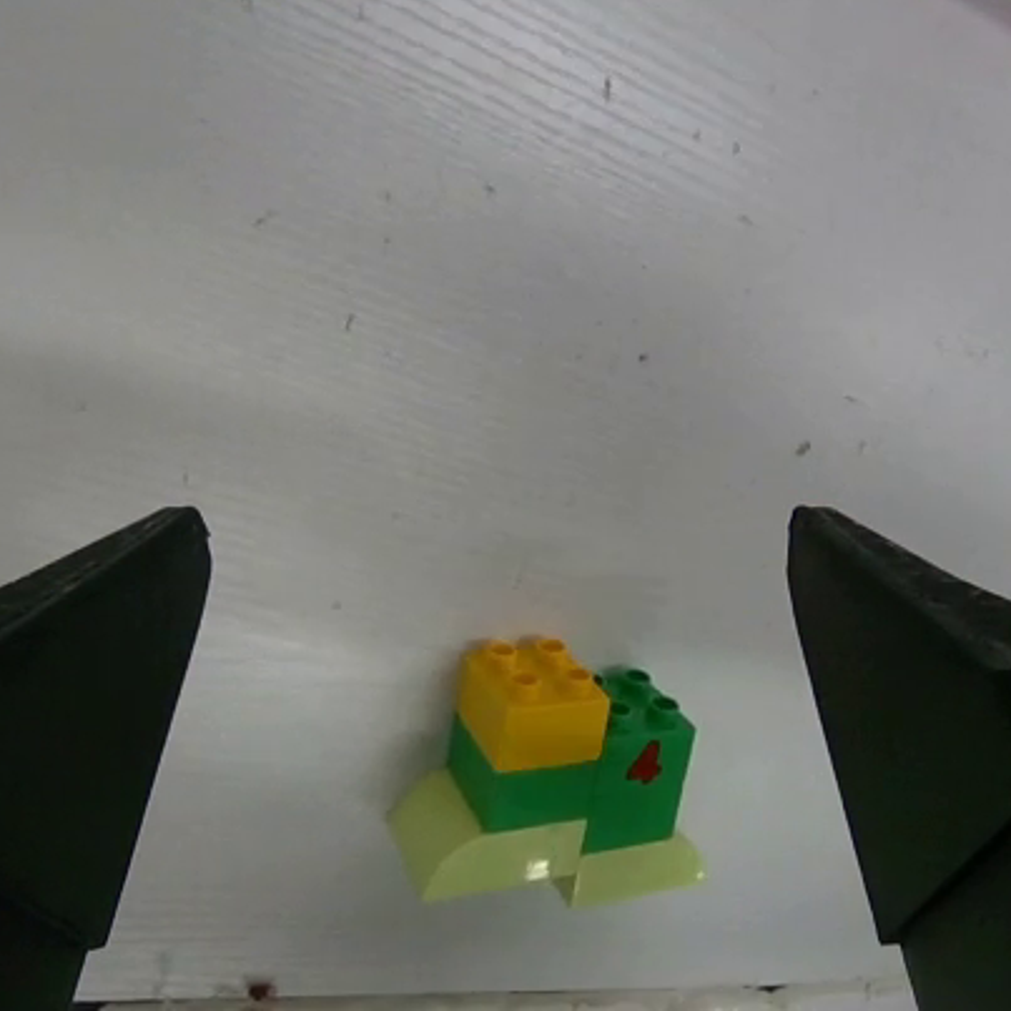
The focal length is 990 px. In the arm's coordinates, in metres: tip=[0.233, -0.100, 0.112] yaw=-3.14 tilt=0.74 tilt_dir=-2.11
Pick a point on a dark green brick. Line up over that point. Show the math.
Dark green brick: at (640, 771)
Spot straight below the gripper: (326, 385)
Offset right in the picture ≈ 0.077 m
Offset up in the picture ≈ -0.117 m
Picture right, in the arm's axes = (cos(yaw), sin(yaw)) = (cos(-3.14), sin(-3.14)) = (-1.000, -0.002)
Picture up, in the arm's axes = (-sin(yaw), cos(yaw)) = (0.002, -1.000)
Move = offset right × picture right + offset up × picture up = 0.077 × (-1.000, -0.002) + (-0.117) × (0.002, -1.000) = (-0.077, 0.117) m
Target = tip + move = (0.233, -0.100) + (-0.077, 0.117) = (0.156, 0.017) m
Distance to move = √((-0.077)² + 0.117²) = 0.140 m
Lined up before the move (within 0.02 m)? 0.140 ≥ 0.02, so no
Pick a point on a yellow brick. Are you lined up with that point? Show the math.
Yellow brick: at (535, 708)
Spot straight below the gripper: (326, 385)
Offset right in the picture ≈ 0.043 m
Offset up in the picture ≈ -0.086 m
Picture right, in the arm's axes = (cos(yaw), sin(yaw)) = (cos(-3.14), sin(-3.14)) = (-1.000, -0.002)
Picture up, in the arm's axes = (-sin(yaw), cos(yaw)) = (0.002, -1.000)
Move = offset right × picture right + offset up × picture up = 0.043 × (-1.000, -0.002) + (-0.086) × (0.002, -1.000) = (-0.043, 0.086) m
Target = tip + move = (0.233, -0.100) + (-0.043, 0.086) = (0.190, -0.014) m
Distance to move = √((-0.043)² + 0.086²) = 0.096 m
Lined up (within 0.02 m)? 0.096 ≥ 0.02, so no
